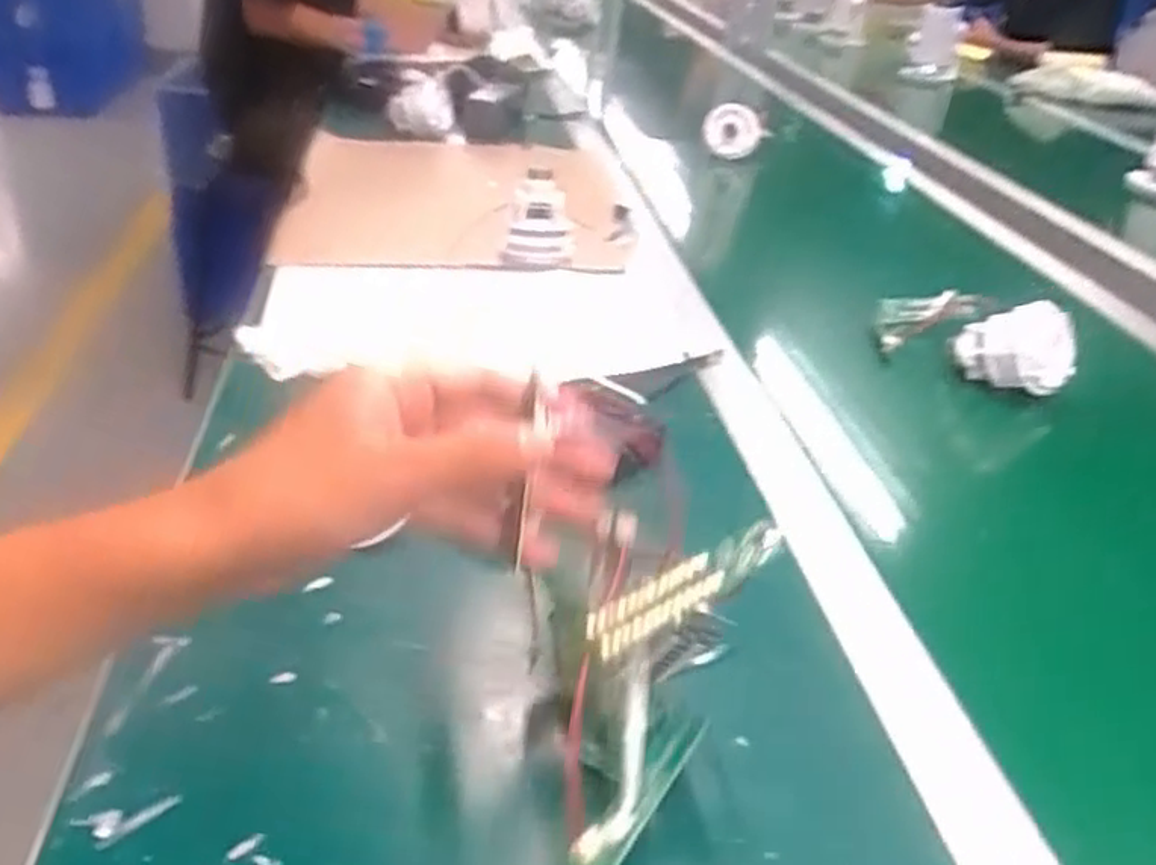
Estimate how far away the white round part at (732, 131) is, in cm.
119.5
